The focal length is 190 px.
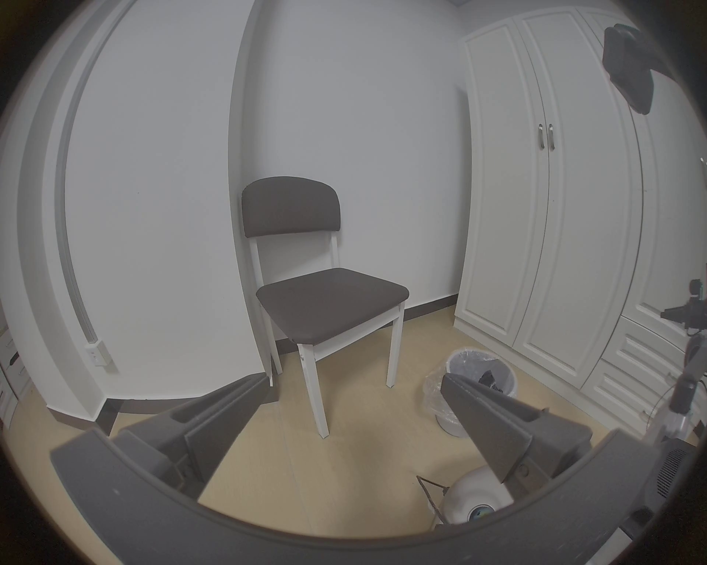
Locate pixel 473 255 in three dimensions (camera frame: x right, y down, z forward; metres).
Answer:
(0.642, -0.151, 0.917)

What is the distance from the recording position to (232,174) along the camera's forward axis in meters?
0.434

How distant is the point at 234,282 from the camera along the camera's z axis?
474mm

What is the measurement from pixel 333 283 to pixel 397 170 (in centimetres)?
68.2

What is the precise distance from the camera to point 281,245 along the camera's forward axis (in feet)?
2.452

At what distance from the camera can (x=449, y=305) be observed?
139.9 cm

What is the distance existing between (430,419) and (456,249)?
1.091 m

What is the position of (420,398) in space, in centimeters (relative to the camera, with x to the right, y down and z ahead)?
(26.2, 45.7, 66.0)

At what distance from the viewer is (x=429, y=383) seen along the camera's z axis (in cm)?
53.1

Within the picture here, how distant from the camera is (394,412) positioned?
0.612 metres

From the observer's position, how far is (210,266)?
0.433 m

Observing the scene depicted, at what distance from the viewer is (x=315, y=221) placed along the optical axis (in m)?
0.699

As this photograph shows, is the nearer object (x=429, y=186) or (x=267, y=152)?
(x=267, y=152)

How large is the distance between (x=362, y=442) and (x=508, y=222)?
106.3cm

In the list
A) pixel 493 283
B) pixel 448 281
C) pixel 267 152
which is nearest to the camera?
pixel 267 152

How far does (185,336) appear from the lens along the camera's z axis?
1.463 feet

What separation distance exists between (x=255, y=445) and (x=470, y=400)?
735 mm

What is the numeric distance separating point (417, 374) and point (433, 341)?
28.0cm

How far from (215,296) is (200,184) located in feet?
0.984

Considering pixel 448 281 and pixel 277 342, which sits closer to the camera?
pixel 277 342

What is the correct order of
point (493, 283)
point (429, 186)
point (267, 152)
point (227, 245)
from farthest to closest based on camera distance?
point (429, 186) → point (493, 283) → point (267, 152) → point (227, 245)

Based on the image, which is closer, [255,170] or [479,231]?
[255,170]

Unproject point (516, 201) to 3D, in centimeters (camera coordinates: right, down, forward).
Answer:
(71.6, -36.7, 64.0)
